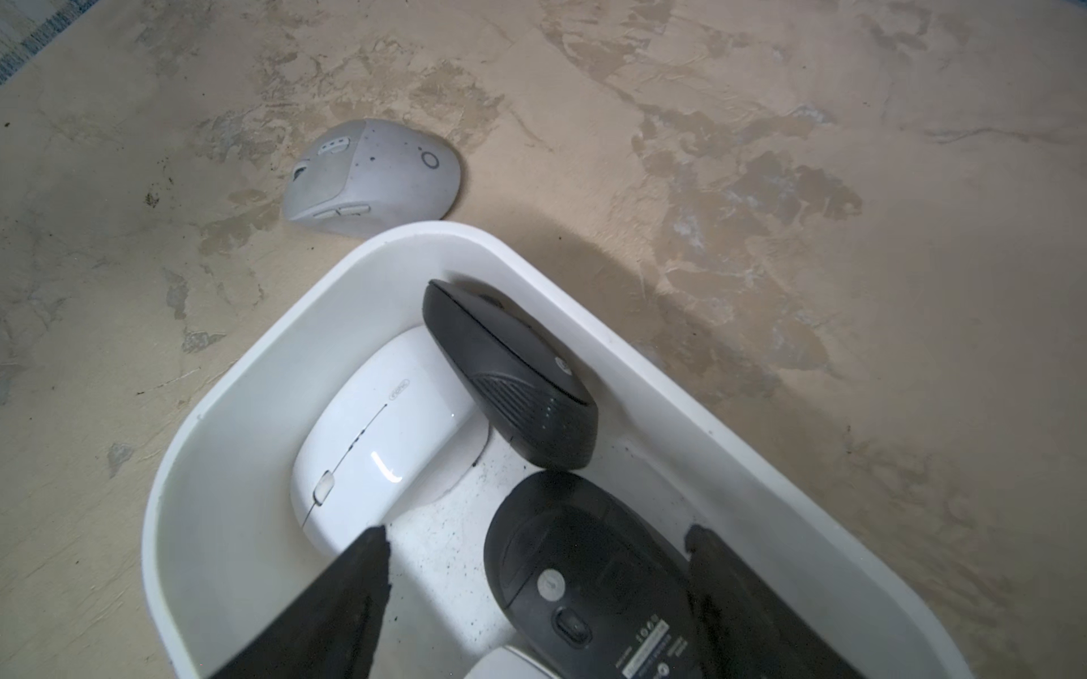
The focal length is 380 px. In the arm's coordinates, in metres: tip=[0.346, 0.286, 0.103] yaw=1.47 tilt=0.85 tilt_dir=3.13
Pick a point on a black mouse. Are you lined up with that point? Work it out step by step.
Black mouse: pixel (588, 581)
Spot straight below the gripper: (553, 536)
Gap right in the picture ≈ 0.013 m
Gap up in the picture ≈ -0.015 m
Picture right, in the arm's axes = (cos(yaw), sin(yaw)) = (cos(1.47), sin(1.47)) = (0.101, 0.995)
Picture up, in the arm's axes = (-sin(yaw), cos(yaw)) = (-0.995, 0.101)
Move = gap right · picture right + gap up · picture up = 0.013 · (0.101, 0.995) + (-0.015) · (-0.995, 0.101) = (0.016, 0.011) m
Goal = tip + move = (0.346, 0.286) + (0.016, 0.011) = (0.362, 0.297) m
Length of the move = √(0.016² + 0.011²) = 0.019 m
Lined up (within 0.02 m)? 0.019 < 0.02, so yes
